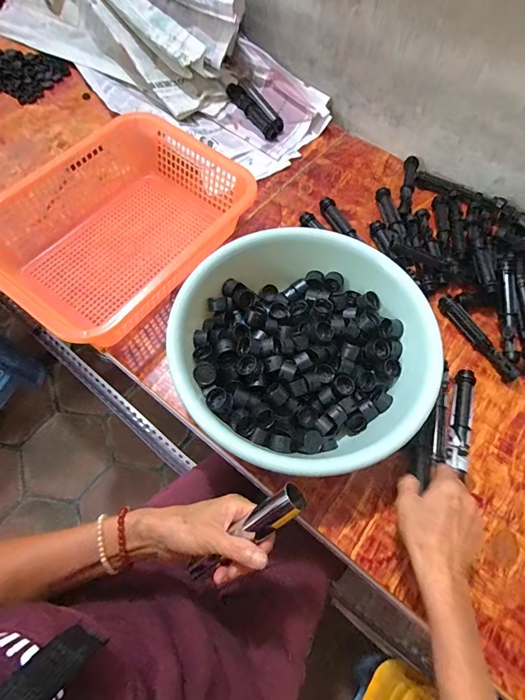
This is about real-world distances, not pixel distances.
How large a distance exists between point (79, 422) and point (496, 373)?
41.78 inches

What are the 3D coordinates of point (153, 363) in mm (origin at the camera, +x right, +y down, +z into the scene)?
(-144, 18, 518)

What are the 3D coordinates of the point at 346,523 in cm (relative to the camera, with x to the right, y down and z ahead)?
(9.6, 20.0, 44.7)

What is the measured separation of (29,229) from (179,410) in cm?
36.0

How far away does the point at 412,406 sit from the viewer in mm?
420

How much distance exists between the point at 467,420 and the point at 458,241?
0.29 metres

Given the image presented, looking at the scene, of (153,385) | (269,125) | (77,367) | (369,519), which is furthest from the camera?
(77,367)

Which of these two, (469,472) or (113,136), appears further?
(113,136)

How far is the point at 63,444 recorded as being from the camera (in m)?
1.11

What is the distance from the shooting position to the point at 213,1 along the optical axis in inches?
25.52

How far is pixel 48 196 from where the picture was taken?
573mm

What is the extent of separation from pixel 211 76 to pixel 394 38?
321 mm

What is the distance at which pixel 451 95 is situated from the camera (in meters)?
0.60

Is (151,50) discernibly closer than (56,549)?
No

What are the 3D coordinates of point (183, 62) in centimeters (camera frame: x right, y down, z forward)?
(-13.7, -49.9, 67.6)

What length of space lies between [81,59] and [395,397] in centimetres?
85.9

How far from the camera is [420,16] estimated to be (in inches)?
22.10

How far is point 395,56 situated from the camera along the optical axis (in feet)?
2.03

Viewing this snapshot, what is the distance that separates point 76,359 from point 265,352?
0.89m

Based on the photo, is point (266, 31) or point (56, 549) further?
point (266, 31)

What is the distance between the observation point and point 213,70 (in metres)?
0.71

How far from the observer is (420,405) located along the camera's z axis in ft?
1.34

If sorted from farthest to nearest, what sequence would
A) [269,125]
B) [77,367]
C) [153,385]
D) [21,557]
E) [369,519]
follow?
1. [77,367]
2. [269,125]
3. [153,385]
4. [369,519]
5. [21,557]
